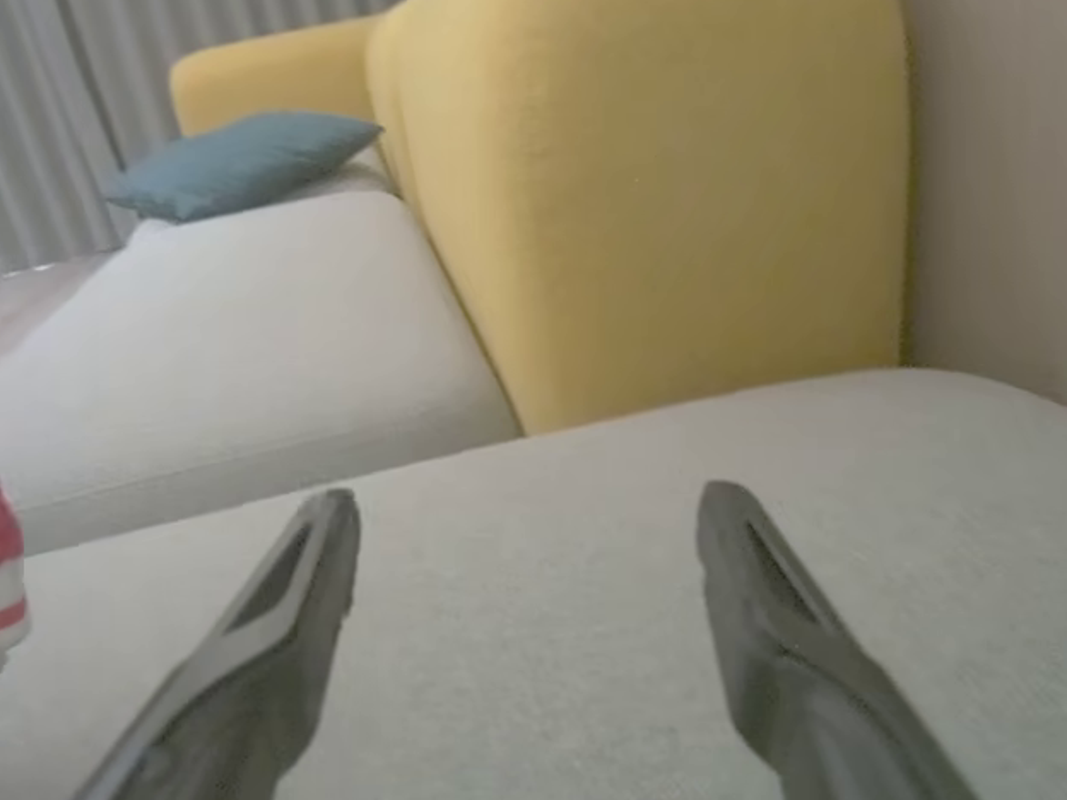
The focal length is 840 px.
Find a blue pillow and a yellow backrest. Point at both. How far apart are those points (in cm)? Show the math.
Blue pillow: pixel (216, 175), depth ~ 164.0 cm
Yellow backrest: pixel (642, 81), depth ~ 55.2 cm
Difference across the image ~ 73.1 cm
Depth difference = 164.0 - 55.2 = 108.8 cm
Distance = sqrt(difference across the image**2 + depth difference**2) = sqrt(73.1**2 + 108.8**2) = 131.1 cm
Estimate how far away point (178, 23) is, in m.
3.344
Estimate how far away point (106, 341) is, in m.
0.912
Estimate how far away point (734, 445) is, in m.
0.474
